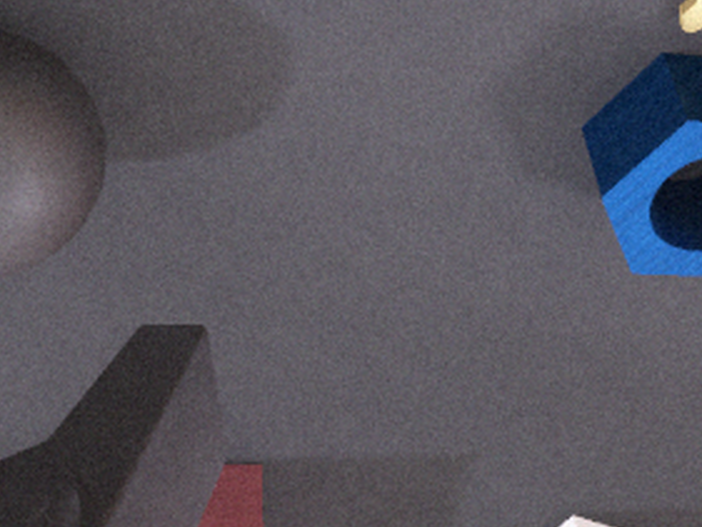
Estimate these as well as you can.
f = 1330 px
Which one is more distant from the lens: point (238, 231) or point (573, 525)? The farther one is point (573, 525).
i need the depth for point (440, 231) Depth: 270 mm.
Please tell me the depth of point (43, 18) as seen from the camera. About 230 mm.
need distance point (238, 231) to point (440, 231) Approximately 39 mm.
